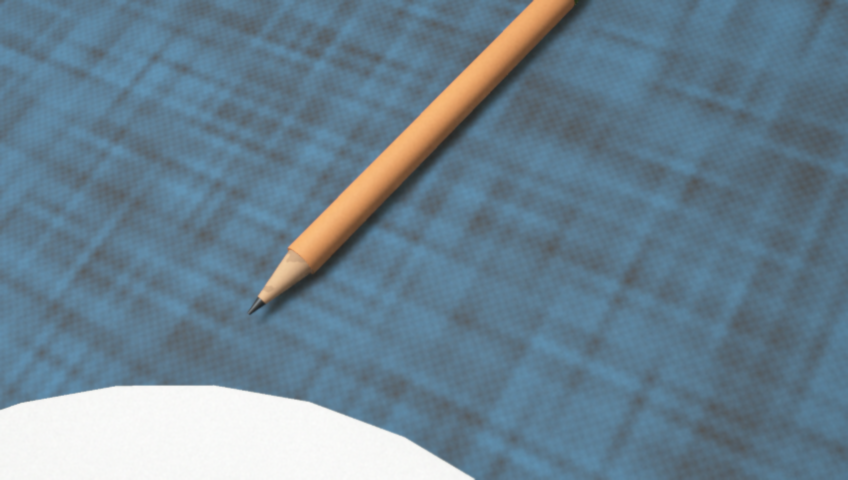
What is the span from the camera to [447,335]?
22.1cm

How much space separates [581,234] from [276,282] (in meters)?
0.072

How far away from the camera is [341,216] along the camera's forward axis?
23.2 cm

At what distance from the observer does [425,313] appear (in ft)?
0.736

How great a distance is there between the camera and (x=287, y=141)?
0.257m

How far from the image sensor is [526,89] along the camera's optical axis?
25.3 centimetres

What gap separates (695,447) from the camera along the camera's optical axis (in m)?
0.199

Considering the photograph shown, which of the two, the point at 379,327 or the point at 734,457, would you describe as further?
the point at 379,327

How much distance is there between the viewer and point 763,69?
0.243 metres

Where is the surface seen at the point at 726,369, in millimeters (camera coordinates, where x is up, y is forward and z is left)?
(-27, 206, -64)

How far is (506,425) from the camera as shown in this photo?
0.208 m

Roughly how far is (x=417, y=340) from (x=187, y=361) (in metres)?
0.054

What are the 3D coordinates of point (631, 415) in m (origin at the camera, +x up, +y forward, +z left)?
(-0.037, 0.204, -0.043)

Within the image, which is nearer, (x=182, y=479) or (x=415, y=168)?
(x=182, y=479)

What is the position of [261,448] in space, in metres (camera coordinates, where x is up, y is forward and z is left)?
(-0.043, 0.200, 0.033)

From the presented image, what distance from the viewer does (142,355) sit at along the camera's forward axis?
23.1 cm

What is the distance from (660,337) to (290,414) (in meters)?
0.081

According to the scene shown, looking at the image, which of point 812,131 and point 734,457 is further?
point 812,131

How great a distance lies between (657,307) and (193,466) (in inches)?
4.12

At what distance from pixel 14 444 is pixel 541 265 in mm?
122

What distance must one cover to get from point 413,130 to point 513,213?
32 mm
